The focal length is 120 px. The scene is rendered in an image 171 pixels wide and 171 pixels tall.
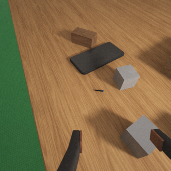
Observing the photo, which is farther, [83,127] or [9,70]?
[9,70]

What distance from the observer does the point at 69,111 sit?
0.764ft

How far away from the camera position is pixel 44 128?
213 millimetres

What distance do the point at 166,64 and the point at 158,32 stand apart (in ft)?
0.641

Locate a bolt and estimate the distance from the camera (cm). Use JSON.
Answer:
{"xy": [99, 90], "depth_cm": 26.0}

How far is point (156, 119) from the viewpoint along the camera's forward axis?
227 mm

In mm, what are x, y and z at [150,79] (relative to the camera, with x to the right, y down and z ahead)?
(154, -13, 287)

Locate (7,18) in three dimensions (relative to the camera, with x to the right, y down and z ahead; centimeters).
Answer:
(-144.6, -125.3, 226.3)

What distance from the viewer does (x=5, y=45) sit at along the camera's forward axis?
5.789ft

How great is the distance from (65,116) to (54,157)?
0.225 ft

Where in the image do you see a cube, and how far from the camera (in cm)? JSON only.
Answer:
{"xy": [125, 76], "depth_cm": 24.2}

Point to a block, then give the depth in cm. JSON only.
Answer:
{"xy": [139, 137], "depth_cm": 16.9}

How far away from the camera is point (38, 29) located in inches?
16.17

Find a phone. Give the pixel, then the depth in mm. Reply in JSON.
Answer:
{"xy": [96, 57], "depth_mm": 318}

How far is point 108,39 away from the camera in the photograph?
385mm

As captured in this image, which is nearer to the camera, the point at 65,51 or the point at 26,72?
the point at 26,72

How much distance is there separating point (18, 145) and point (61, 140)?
99.4 centimetres

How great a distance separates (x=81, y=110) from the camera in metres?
0.236

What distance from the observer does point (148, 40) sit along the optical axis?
1.275ft

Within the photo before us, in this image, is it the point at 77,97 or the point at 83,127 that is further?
the point at 77,97

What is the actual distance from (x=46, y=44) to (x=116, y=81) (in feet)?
0.765
